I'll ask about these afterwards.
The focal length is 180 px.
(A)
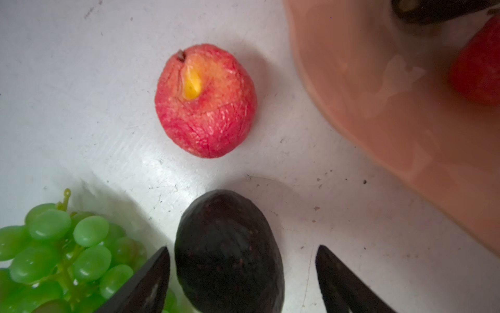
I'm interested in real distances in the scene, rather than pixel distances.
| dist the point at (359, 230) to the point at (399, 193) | 0.04 metres. |
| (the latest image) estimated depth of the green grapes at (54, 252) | 0.11 metres. |
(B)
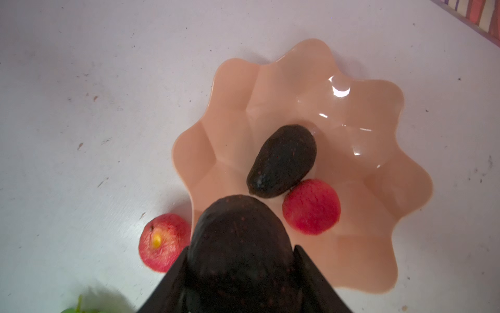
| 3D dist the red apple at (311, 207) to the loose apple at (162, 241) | 0.16 metres. |
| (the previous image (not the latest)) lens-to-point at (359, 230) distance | 0.13 metres. |
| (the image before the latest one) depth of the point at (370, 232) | 0.13 metres. |
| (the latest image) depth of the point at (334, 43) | 0.26 metres. |
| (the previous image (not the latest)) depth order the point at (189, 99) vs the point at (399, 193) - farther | The point at (399, 193). |
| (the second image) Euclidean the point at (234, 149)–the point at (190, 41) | 0.16 metres. |
